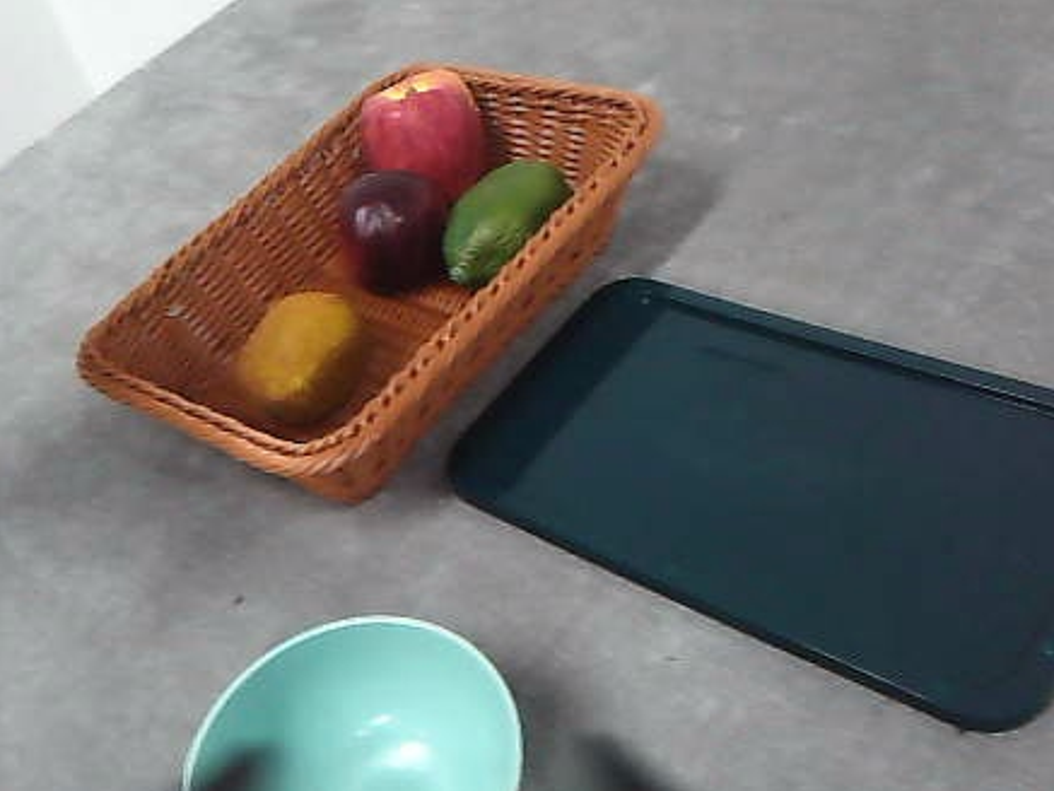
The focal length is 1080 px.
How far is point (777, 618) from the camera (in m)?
0.421
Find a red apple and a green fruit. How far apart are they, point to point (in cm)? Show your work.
Red apple: pixel (428, 124), depth ≈ 58.9 cm
Green fruit: pixel (500, 215), depth ≈ 54.5 cm
Difference in the image plane ≈ 7.1 cm
Depth difference = 58.9 − 54.5 = 4.4 cm
Total distance = √(difference in the image plane² + depth difference²) = √(7.1² + 4.4²) = 8.4 cm
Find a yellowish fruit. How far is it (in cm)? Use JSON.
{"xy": [305, 353], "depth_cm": 51.6}
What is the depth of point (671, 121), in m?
0.658
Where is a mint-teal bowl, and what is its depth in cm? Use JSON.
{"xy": [362, 780], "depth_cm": 41.6}
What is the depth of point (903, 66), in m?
0.639
